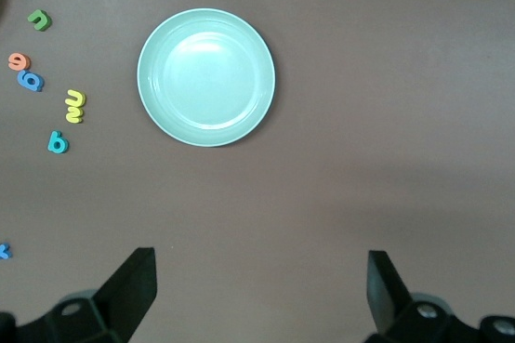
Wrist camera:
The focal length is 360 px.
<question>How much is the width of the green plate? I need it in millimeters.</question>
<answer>200 mm.</answer>
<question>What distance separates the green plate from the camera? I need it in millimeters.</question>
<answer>539 mm.</answer>
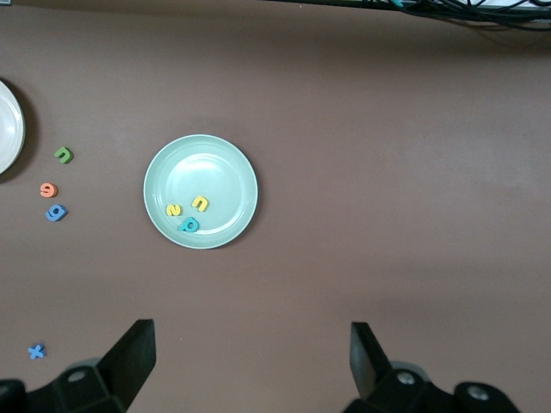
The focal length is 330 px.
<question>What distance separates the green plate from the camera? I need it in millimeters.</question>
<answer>595 mm.</answer>
